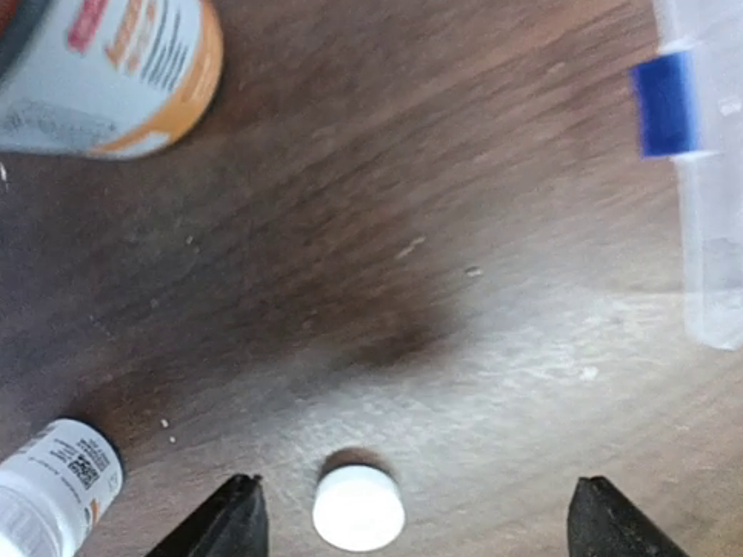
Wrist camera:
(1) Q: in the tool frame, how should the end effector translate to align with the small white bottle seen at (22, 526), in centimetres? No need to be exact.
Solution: Left 10 cm, then down 1 cm
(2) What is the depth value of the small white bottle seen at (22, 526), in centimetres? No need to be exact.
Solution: 9 cm
